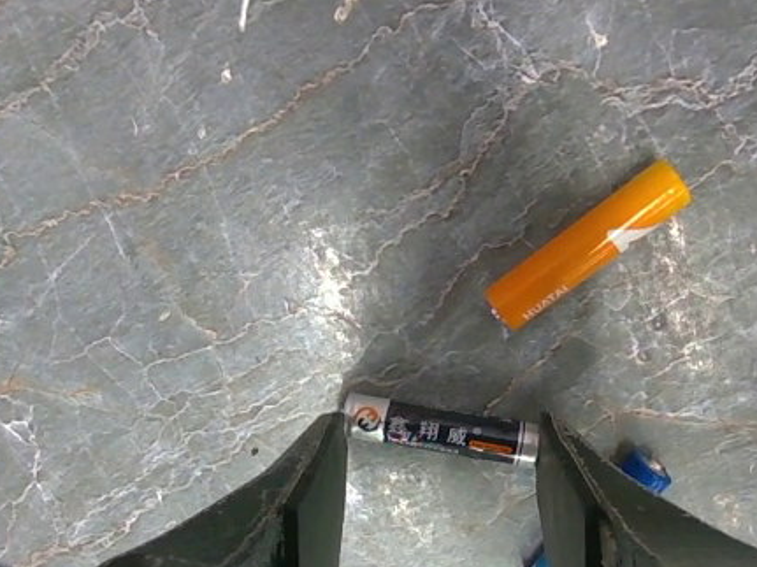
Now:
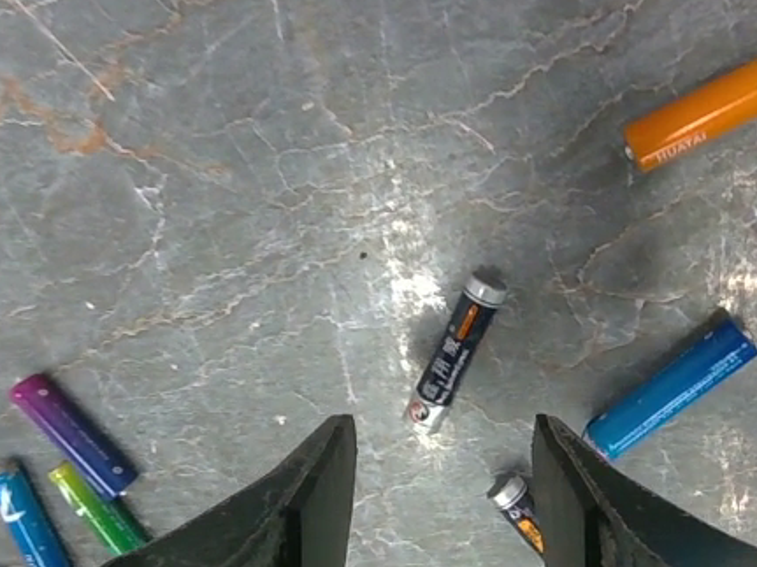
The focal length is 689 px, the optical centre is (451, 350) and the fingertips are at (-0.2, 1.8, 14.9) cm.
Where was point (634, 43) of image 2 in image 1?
[479, 203]
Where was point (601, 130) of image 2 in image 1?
[465, 291]
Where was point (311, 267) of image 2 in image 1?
[204, 472]
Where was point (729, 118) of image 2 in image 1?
[585, 268]
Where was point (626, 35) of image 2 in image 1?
[468, 199]
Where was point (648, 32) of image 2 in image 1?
[490, 192]
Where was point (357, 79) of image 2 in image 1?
[209, 282]
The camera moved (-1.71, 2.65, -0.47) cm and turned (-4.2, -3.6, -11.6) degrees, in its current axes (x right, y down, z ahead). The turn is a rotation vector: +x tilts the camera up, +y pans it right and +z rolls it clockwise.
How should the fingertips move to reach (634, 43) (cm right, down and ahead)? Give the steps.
In image 1: (479, 203)
Lens distortion: small
With the camera's turn undone = (479, 203) rotated by (4.2, 3.6, 11.6) degrees = (558, 162)
Parallax in y = 162 - 43 = 119 px
Pixels from centre = 162 - 350 = -188 px
Depth = (focal length * move down - pixels from centre * move ahead) / parallax = (689 * 2.65 - (-188) * (-0.47)) / 119 = (1825.85 - 88.36) / 119 = 1737.49 / 119 = 14.6 cm
Right of the camera = (x - centre x) * depth / focal length = (634 - 451) * 14.6 / 689 = 3.9 cm
Down from the camera = (y - centre y) * depth / focal length = (43 - 350) * 14.6 / 689 = -6.5 cm
Offset = (right, down, depth) - fingertips = (3.9, -6.5, 14.6) - (-0.2, 1.8, 14.9) = (4.1, -8.3, -0.3) cm
Between the fingers? no
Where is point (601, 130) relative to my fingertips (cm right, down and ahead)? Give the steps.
In image 1: (465, 291)
Lens distortion: small
With the camera's turn undone = (465, 291) rotated by (4.2, 3.6, 11.6) degrees = (525, 248)
Parallax in y = 248 - 130 = 118 px
Pixels from centre = 248 - 350 = -102 px
Depth = (focal length * move down - pixels from centre * move ahead) / parallax = (689 * 2.65 - (-102) * (-0.47)) / 118 = (1825.85 - 47.94) / 118 = 1777.91 / 118 = 15.1 cm
Right of the camera = (x - centre x) * depth / focal length = (601 - 451) * 15.1 / 689 = 3.3 cm
Down from the camera = (y - centre y) * depth / focal length = (130 - 350) * 15.1 / 689 = -4.8 cm
Offset = (right, down, depth) - fingertips = (3.3, -4.8, 15.1) - (-0.2, 1.8, 14.9) = (3.5, -6.6, 0.2) cm
Between the fingers? no
